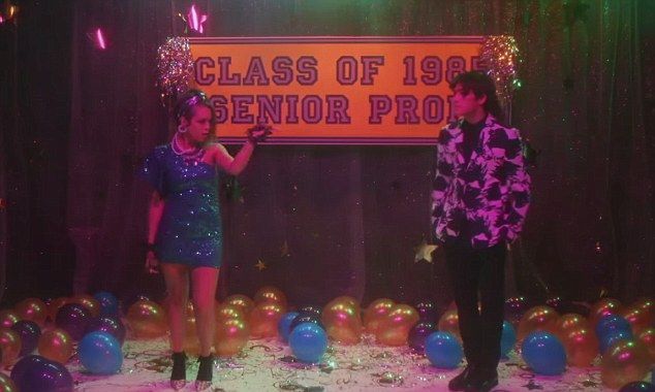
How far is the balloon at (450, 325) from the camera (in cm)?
457.4
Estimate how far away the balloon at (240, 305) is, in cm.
504.7
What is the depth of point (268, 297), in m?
5.250
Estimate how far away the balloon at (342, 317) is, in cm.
470.7
